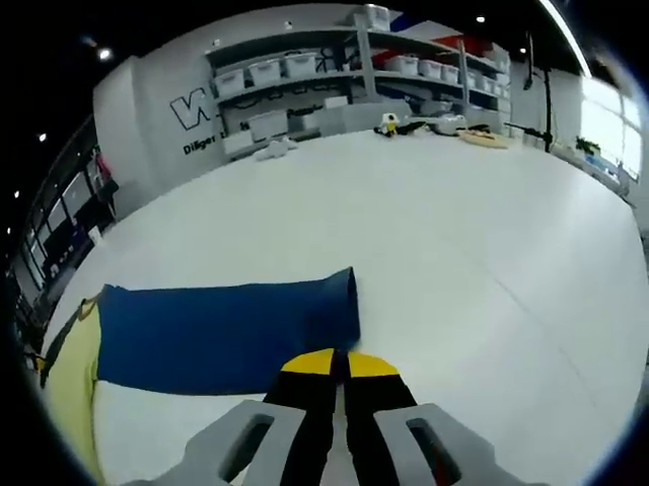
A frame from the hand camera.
Checking the spot at pixel (274,138) against the blue sleeve at (223,334), the one with less depth is the blue sleeve at (223,334).
The spot at pixel (190,306) is at a depth of 16cm.
The depth of the spot at pixel (344,417) is 9cm.
The spot at pixel (261,275) is at a depth of 20cm.
From the camera's viewpoint, the closer of the spot at pixel (375,75) and the spot at pixel (495,215) is the spot at pixel (495,215).
The depth of the spot at pixel (357,215) is 27cm.
A straight line from the blue sleeve at (223,334) to the spot at pixel (274,138) would be 204cm long.
